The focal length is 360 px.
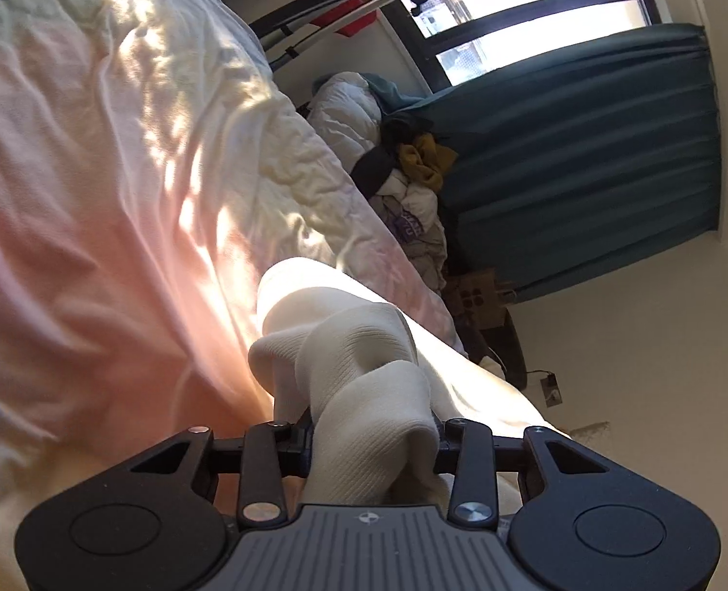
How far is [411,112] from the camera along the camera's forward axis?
50.39 inches

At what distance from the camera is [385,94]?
1.234 meters

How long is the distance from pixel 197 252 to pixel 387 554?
0.289 m

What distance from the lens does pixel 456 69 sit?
1451 millimetres

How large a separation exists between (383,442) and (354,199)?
1.837 feet

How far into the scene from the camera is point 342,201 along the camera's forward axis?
0.568 m

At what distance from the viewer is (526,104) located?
4.258 ft

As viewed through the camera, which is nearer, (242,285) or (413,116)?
(242,285)

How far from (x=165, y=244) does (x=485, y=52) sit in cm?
174.8

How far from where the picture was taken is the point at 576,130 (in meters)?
1.377

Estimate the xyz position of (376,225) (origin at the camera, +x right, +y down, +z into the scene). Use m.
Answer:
(0.022, -0.127, 0.641)

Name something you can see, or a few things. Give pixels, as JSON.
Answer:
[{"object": "cream ribbed knit garment", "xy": [366, 370]}]

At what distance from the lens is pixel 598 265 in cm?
191.4

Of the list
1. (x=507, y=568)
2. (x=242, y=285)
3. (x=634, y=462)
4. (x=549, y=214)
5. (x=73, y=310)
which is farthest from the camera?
(x=549, y=214)

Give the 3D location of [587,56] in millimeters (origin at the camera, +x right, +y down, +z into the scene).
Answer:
(959, -1068, 1084)

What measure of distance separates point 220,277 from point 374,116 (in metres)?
1.079

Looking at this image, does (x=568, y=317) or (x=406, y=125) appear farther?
(x=568, y=317)

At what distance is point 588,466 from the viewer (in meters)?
0.071
